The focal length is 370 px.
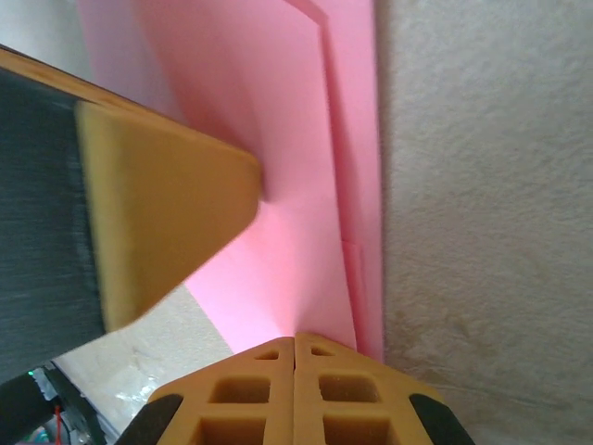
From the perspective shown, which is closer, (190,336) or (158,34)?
(158,34)

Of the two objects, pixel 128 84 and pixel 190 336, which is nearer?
pixel 128 84

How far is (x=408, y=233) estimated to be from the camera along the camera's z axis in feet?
0.223

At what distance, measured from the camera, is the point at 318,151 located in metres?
0.074

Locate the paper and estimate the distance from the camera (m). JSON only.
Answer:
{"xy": [278, 138], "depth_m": 0.079}

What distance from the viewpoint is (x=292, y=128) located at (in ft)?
0.248

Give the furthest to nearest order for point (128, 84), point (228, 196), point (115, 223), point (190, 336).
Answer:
point (190, 336), point (128, 84), point (228, 196), point (115, 223)

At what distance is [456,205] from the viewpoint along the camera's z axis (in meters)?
0.061

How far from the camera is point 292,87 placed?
0.072m

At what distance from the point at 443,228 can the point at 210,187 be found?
0.138 feet

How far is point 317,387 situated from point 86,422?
363 mm

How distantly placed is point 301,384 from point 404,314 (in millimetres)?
25

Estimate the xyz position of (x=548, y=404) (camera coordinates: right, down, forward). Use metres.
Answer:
(0.044, 0.032, 0.063)

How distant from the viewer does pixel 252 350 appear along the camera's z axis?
0.269 ft

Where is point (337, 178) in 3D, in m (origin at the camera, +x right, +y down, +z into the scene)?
(0.009, -0.008, 0.073)

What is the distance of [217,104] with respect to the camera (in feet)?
0.285

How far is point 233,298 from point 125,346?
12.5 centimetres

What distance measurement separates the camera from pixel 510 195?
0.055 metres
